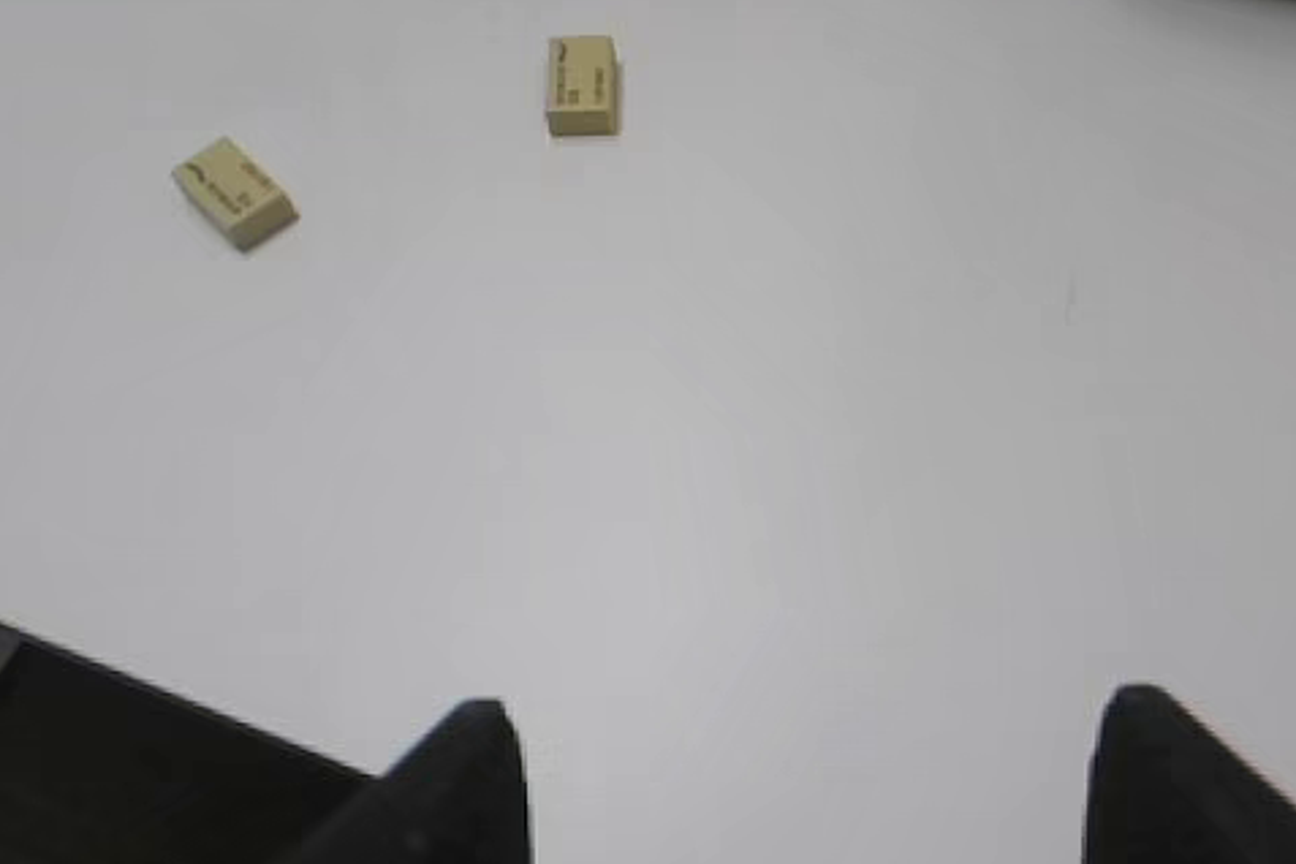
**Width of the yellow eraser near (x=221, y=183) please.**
The yellow eraser near (x=221, y=183): about 2.2 cm.

